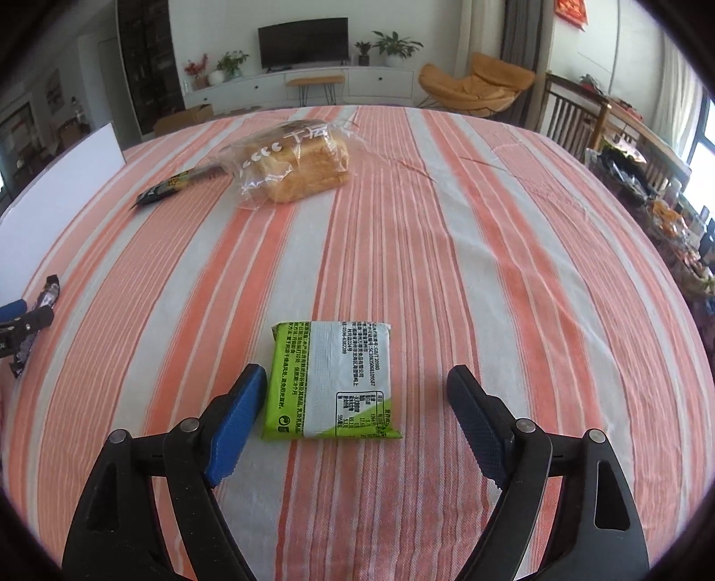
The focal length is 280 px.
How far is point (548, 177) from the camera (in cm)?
25.9
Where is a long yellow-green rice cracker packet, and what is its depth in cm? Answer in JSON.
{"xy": [329, 386], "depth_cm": 10.9}
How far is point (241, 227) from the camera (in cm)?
18.9
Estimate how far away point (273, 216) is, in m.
0.195
